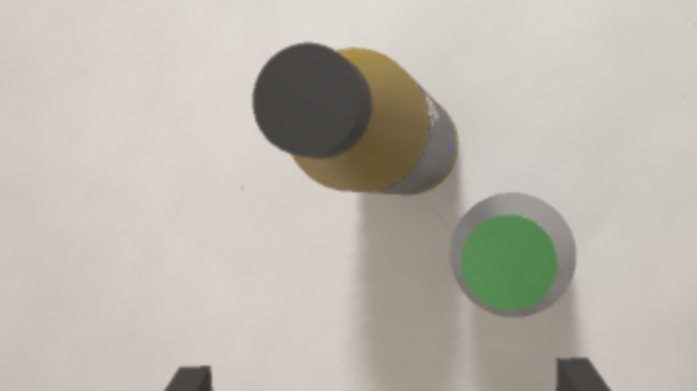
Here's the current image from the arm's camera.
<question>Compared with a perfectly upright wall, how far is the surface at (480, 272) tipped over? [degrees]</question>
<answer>90</answer>
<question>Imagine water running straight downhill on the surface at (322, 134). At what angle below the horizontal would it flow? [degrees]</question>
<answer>0</answer>
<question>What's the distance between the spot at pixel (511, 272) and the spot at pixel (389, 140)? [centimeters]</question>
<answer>6</answer>
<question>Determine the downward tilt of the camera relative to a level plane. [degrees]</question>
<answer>74</answer>
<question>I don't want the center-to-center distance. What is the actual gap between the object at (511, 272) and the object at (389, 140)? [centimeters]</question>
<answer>2</answer>
